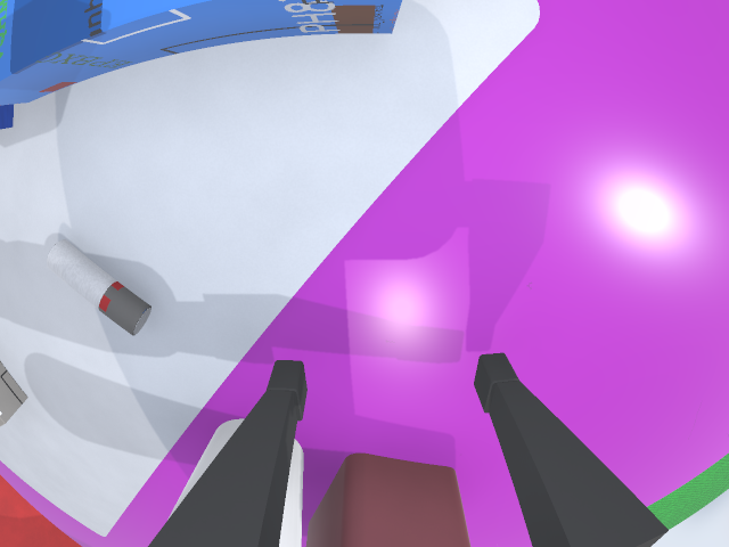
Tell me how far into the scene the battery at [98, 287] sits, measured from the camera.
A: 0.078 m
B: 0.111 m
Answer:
B
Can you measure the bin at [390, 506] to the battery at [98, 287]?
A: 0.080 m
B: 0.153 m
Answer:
B
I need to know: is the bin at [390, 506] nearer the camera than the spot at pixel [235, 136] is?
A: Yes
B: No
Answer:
B
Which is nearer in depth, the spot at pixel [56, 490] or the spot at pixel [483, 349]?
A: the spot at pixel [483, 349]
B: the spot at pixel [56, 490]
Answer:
A
